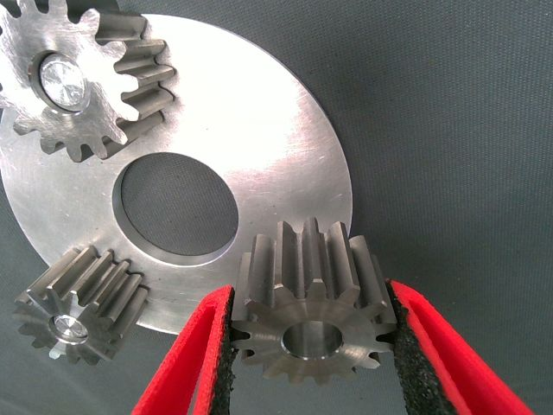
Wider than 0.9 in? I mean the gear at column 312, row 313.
yes

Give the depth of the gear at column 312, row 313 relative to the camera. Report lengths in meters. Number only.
0.079

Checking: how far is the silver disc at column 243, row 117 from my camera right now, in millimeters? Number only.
110

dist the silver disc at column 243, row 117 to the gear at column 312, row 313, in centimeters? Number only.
6.6

